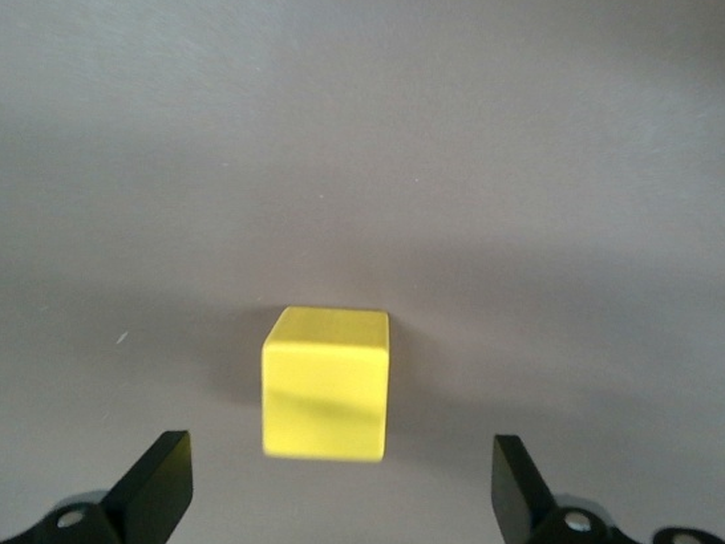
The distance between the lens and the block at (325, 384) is 201 mm.
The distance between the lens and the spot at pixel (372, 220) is 235 mm.
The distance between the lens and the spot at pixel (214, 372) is 257 mm.
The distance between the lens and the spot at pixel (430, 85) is 220 mm.
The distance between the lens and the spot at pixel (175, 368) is 257 mm.
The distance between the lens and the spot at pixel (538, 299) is 241 mm.
